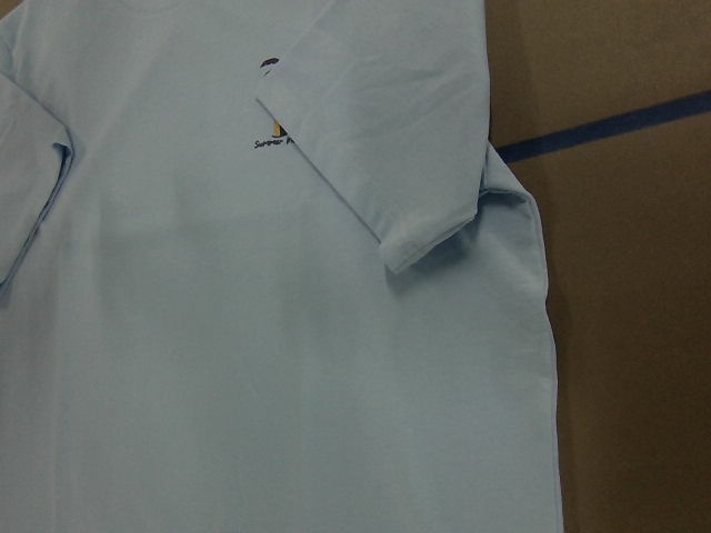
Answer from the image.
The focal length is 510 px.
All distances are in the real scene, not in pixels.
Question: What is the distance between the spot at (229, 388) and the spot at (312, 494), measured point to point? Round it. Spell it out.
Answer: nine centimetres

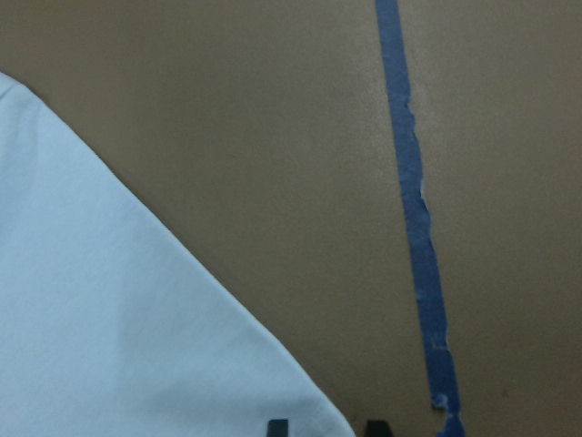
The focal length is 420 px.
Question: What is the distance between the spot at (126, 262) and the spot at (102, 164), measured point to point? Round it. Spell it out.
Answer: five centimetres

